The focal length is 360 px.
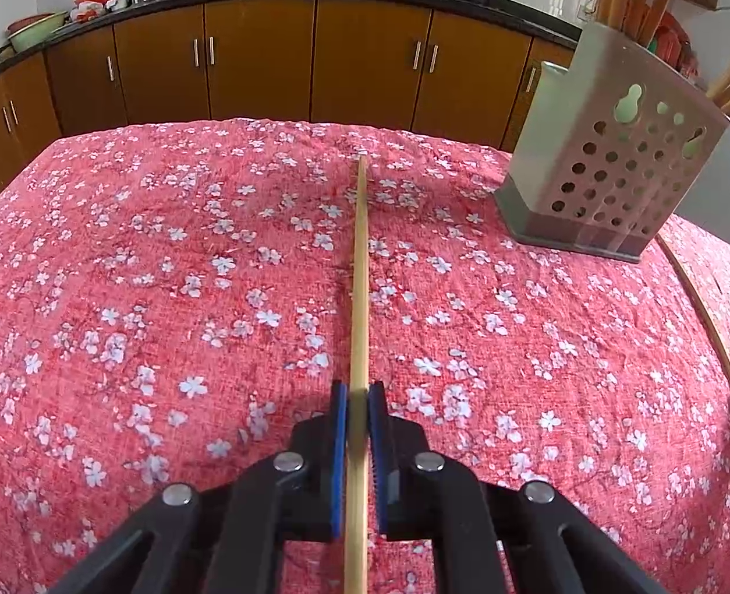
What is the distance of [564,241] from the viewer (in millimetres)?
209

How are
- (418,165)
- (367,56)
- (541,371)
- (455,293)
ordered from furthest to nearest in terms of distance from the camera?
(367,56) > (418,165) > (455,293) > (541,371)

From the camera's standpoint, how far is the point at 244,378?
128mm

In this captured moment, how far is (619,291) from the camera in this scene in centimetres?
19.5

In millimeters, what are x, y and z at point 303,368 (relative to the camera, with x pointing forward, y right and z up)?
(135, -24, -28)

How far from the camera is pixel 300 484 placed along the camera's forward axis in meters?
0.072

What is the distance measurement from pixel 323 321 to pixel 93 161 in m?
0.255

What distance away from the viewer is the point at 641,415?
13.5 cm

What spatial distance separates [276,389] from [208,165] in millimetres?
175

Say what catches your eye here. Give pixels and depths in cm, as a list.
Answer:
- red floral desk (124, 305): 14.0 cm
- chopstick (358, 299): 15.4 cm
- perforated utensil holder (619, 171): 16.3 cm

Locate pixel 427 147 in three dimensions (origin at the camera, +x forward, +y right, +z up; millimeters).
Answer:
(271, 51, 121)

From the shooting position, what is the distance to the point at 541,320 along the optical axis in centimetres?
16.7

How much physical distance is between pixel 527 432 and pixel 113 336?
18.1 cm

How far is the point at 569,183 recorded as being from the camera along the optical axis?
0.179 metres

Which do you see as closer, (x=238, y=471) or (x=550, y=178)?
(x=238, y=471)

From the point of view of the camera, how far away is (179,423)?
112mm

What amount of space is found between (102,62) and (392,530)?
5.184 ft

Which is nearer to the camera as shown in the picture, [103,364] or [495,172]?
[103,364]
